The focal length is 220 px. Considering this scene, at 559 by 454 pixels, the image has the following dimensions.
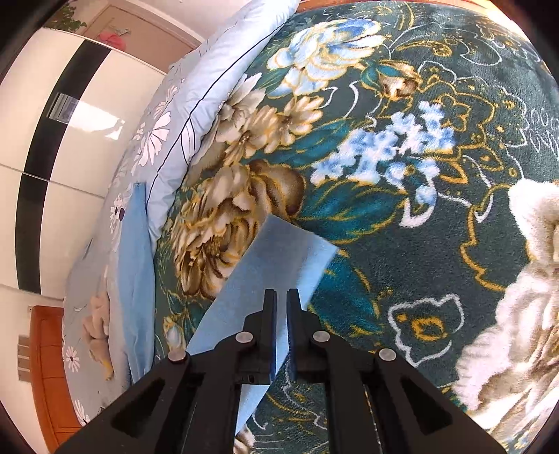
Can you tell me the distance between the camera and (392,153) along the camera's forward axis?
0.452 feet

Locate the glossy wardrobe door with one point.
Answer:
(83,118)

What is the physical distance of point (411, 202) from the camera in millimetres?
125

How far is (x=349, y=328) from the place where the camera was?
135 millimetres

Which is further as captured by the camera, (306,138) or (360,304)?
(306,138)

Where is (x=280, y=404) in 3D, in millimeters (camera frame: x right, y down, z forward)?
(1, 148, 149)

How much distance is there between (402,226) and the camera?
127 mm

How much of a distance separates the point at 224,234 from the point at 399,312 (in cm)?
19.0

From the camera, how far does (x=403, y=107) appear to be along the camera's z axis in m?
0.133

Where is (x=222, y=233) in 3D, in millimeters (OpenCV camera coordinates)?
(-65, -6, 237)

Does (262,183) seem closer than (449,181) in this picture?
No

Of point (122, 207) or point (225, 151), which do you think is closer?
point (225, 151)

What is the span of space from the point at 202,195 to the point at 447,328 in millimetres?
308

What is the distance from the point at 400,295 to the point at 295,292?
0.071m

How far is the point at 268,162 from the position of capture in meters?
0.216

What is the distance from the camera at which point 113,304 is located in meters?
0.398

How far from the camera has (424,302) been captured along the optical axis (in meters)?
0.109

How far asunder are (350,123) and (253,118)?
0.141 metres
